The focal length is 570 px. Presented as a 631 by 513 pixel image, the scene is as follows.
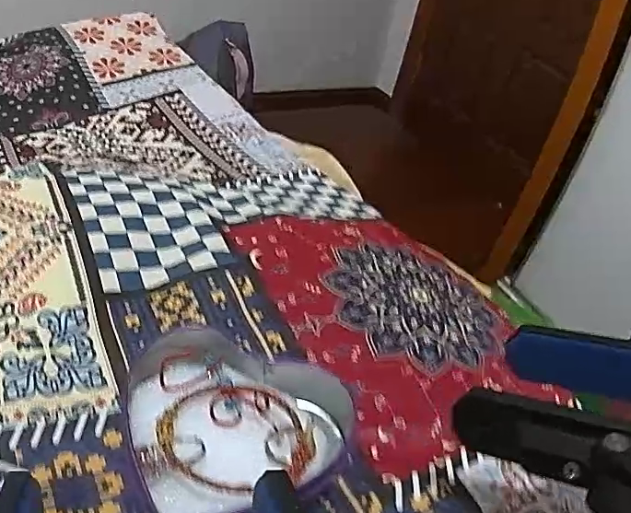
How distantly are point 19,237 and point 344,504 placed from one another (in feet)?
0.755

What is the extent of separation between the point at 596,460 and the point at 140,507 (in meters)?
0.180

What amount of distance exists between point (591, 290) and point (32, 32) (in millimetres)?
1162

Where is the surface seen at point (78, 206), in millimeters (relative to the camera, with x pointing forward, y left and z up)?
(335, 147, 34)

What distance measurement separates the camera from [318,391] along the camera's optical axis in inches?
9.59

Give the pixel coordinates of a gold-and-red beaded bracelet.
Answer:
(223,432)

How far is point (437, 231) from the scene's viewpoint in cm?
173.0

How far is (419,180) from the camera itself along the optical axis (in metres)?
1.952

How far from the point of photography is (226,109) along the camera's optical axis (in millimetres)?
625

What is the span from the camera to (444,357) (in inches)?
12.30

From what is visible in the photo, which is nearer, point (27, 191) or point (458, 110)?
point (27, 191)

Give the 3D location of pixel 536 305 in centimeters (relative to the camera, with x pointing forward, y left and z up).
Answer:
(130.1, -54.3, -9.7)

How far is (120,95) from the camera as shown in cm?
61.8

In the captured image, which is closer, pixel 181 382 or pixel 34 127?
pixel 181 382

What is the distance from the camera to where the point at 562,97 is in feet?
5.077

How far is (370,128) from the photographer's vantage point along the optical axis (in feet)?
7.063

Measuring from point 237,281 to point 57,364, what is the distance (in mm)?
113

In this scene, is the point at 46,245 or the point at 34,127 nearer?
the point at 46,245
